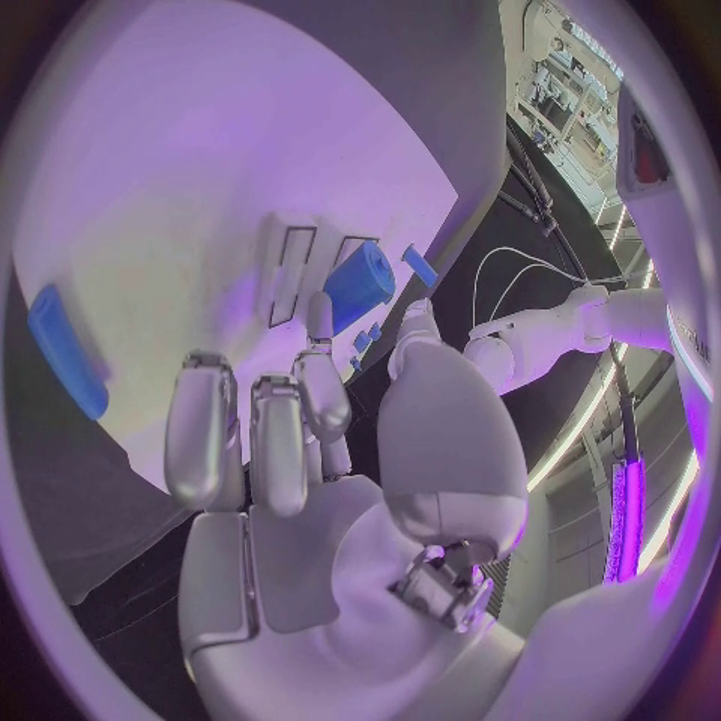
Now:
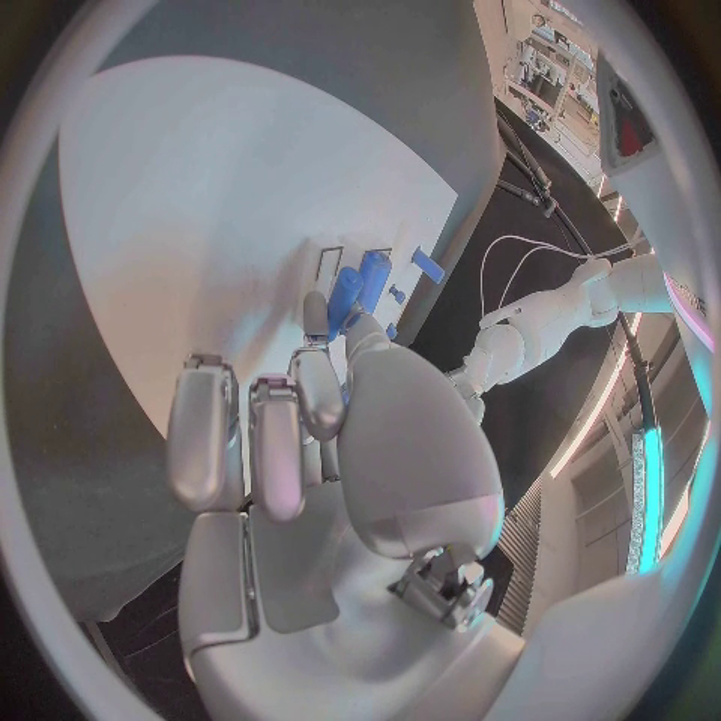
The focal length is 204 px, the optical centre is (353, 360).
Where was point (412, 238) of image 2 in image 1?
[404, 233]
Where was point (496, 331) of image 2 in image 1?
[486, 343]
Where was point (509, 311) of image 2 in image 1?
[501, 325]
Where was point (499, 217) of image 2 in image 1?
[497, 227]
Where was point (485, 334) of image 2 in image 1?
[475, 345]
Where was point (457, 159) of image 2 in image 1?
[462, 157]
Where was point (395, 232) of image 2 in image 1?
[386, 222]
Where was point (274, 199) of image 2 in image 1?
[226, 159]
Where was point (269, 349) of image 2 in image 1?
[226, 342]
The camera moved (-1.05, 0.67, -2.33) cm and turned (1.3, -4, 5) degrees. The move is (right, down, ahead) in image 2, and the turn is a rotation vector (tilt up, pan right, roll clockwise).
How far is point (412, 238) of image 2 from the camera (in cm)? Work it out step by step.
In image 1: (404, 233)
Lens distortion: too large to triangulate
Depth by eye ≈ 22.2 cm
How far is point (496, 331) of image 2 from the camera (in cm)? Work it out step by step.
In image 1: (486, 343)
Lens distortion: too large to triangulate
Depth by eye ≈ 30.1 cm
